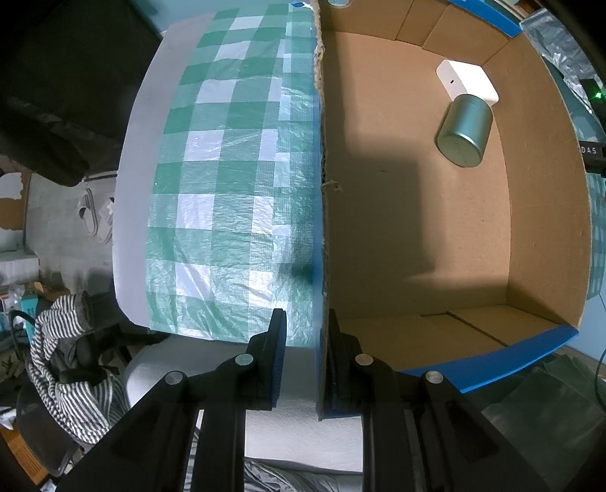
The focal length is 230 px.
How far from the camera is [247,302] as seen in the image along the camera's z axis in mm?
175

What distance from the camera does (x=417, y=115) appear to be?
0.16 m

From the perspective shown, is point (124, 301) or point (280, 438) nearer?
point (124, 301)

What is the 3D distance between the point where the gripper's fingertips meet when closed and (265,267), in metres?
0.06

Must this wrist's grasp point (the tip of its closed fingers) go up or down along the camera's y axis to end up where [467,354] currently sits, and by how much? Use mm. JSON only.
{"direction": "down", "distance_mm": 25}

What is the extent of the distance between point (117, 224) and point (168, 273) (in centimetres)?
8.0

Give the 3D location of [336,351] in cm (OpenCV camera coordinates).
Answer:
(1.4, 3.8, 8.5)

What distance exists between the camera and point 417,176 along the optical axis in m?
0.17

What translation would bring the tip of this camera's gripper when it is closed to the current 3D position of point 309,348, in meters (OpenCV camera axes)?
(0.006, 0.041, 0.046)

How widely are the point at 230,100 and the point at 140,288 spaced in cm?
18.8

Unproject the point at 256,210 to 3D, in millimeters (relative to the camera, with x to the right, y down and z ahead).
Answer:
(-34, -33, 170)

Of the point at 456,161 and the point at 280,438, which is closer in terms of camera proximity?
the point at 456,161

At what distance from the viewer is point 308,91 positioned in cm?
16.2

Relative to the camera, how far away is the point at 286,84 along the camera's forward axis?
16.2 centimetres

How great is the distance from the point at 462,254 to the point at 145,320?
0.30 meters

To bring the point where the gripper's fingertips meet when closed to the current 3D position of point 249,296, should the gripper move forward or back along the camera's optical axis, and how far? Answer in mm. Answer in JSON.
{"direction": "forward", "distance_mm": 44}

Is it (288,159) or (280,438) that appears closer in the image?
(288,159)

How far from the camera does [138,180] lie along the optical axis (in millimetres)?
169

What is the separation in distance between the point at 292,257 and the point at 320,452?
47.5 centimetres

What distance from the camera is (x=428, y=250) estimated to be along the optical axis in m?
0.17

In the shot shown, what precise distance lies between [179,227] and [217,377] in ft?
0.47

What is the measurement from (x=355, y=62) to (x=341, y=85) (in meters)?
0.04

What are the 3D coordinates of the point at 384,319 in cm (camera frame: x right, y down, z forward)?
(6.6, 5.2, 17.0)

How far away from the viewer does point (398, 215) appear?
17.0cm

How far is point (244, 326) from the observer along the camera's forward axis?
0.18m
